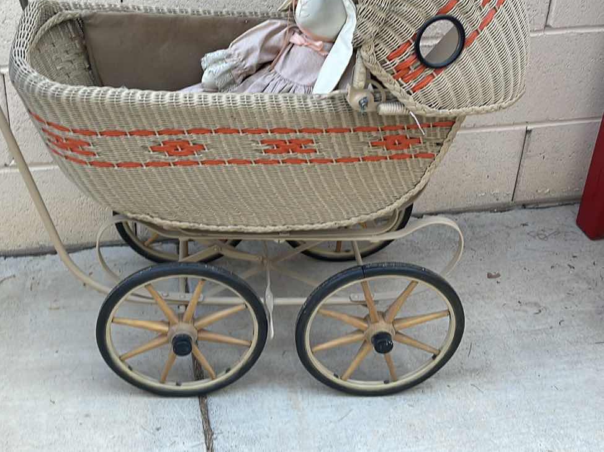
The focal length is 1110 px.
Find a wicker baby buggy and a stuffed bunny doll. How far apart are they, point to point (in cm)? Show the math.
Wicker baby buggy: at (269, 142), depth ≈ 153.0 cm
Stuffed bunny doll: at (290, 46), depth ≈ 172.1 cm
Offset across the image ≈ 15.2 cm
Depth offset = 172.1 - 153.0 = 19.1 cm
Straight-line distance = √(offset across the image² + depth offset²) = √(15.2² + 19.1²) = 24.4 cm
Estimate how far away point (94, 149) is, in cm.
155.2
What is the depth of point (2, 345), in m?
1.877
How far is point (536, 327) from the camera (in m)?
1.896
